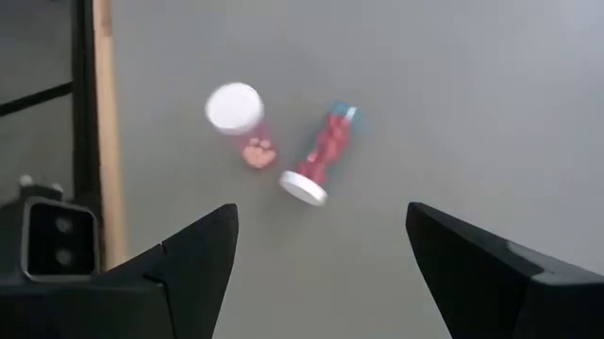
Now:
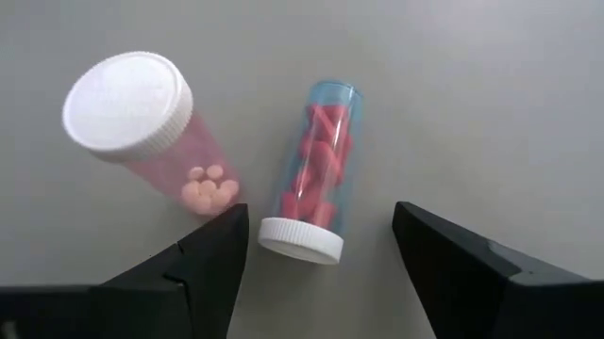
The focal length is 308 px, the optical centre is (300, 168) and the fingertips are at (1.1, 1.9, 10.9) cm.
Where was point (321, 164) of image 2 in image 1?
[325, 149]
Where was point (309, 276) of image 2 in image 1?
[304, 209]
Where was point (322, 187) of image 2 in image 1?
[321, 162]
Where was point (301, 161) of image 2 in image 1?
[314, 146]
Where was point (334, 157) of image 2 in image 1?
[334, 147]
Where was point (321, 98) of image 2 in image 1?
[336, 111]
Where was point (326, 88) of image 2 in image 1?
[340, 106]
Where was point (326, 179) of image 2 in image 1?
[325, 158]
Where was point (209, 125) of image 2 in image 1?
[267, 114]
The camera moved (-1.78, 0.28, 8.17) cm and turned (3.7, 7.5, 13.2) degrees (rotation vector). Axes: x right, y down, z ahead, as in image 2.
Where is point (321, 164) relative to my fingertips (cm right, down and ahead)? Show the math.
Same point in image 1: (325, 149)
Lens distortion: small
With the camera's turn undone = (325, 149) rotated by (-3.7, -7.5, -13.2) degrees = (282, 168)
Shift in x = 282 - 321 = -39 px
Pixels from centre = 282 - 300 = -18 px
Depth = (focal length · move right - pixels from centre · move ahead) / shift = (308 · (-1.78) - (-18) · 8.17) / (-39) = (-548.24 - (-147.06)) / (-39) = -401.18 / (-39) = 10.3 cm
Right of the camera = (x - centre x) · depth / focal length = (321 - 300) · 10.3 / 308 = 0.7 cm
Down from the camera = (y - centre y) · depth / focal length = (164 - 168) · 10.3 / 308 = -0.1 cm
Offset = (right, down, depth) - fingertips = (0.7, -0.1, 10.3) - (1.1, 1.9, 10.9) = (-0.4, -2.0, -0.6) cm
Is that point where the fingertips would close? no
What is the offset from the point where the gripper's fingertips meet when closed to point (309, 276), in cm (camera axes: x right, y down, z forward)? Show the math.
Same point in image 1: (304, 209)
Lens distortion: small
With the camera's turn undone = (304, 209) rotated by (-3.7, -7.5, -13.2) degrees = (275, 232)
Shift in y = 232 - 276 = -44 px
Pixels from centre = 232 - 168 = 64 px
Depth = (focal length · move down - pixels from centre · move ahead) / shift = (308 · 0.28 - 64 · 8.17) / (-44) = (86.24 - 522.88) / (-44) = -436.64 / (-44) = 9.9 cm
Right of the camera = (x - centre x) · depth / focal length = (309 - 300) · 9.9 / 308 = 0.3 cm
Down from the camera = (y - centre y) · depth / focal length = (276 - 168) · 9.9 / 308 = 3.5 cm
Offset = (right, down, depth) - fingertips = (0.3, 3.5, 9.9) - (1.1, 1.9, 10.9) = (-0.8, 1.6, -1.0) cm
Is that point where the fingertips would close? maybe
